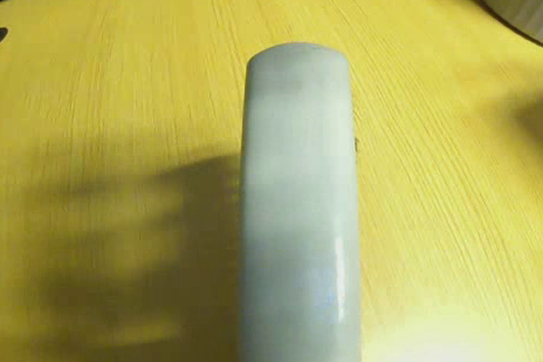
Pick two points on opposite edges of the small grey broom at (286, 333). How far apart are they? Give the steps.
Actual size ≈ 3.1 cm
Edge pixels: (240, 333), (361, 333)
Apparent size = 361 - 240 = 121 px
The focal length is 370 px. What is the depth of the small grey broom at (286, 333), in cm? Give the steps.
Distance = focal length · actual size / apparent size = 370 · 3.1 / 121 = 9.5 cm
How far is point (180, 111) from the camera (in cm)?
22.2
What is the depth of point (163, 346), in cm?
17.0
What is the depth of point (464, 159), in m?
0.219
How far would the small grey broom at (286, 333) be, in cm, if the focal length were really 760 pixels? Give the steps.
Distance = focal length · actual size / apparent size = 760 · 3.1 / 121 = 19.5 cm
